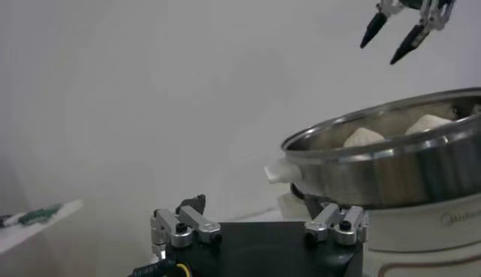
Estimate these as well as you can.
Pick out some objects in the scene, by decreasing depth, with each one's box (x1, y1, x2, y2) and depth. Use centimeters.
green plastic item: [18, 204, 62, 226]; 50.1 cm
stainless steel steamer pot: [265, 88, 481, 209]; 23.2 cm

